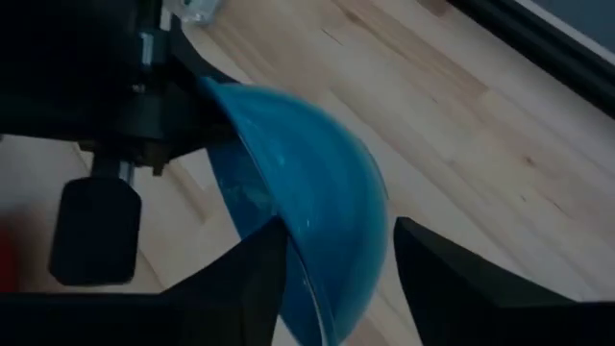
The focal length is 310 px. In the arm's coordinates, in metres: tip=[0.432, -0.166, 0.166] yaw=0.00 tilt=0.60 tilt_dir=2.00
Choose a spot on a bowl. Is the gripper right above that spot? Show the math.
Bowl: pixel (307, 192)
Spot straight below the gripper: (341, 227)
Gap right in the image ≈ -0.009 m
Gap up in the image ≈ 0.012 m
Image right, in the arm's axes = (cos(yaw), sin(yaw)) = (cos(0.00), sin(0.00)) = (1.000, 0.000)
Image up, in the arm's axes = (-sin(yaw), cos(yaw)) = (0.000, 1.000)
Move = gap right × image right + gap up × image up = -0.009 × (1.000, 0.000) + 0.012 × (0.000, 1.000) = (-0.009, 0.012) m
New position = tip + move = (0.432, -0.166) + (-0.009, 0.012) = (0.423, -0.154) m
Distance to move = √((-0.009)² + 0.012²) = 0.015 m
Lined up (within 0.02 m)? 0.015 < 0.02, so yes
